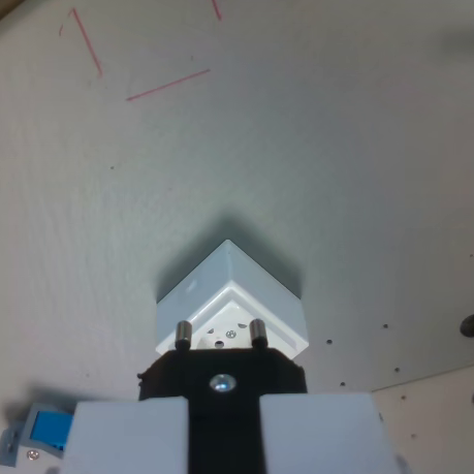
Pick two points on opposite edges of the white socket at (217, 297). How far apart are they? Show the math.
Real size ≈ 7.8 cm
Edge pixels: (166, 295), (301, 301)
Apparent size = sqrt((301 - 166)^2 + (301 - 295)^2) = 135 px
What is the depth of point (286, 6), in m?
0.305
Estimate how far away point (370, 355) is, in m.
0.405
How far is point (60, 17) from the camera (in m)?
0.309
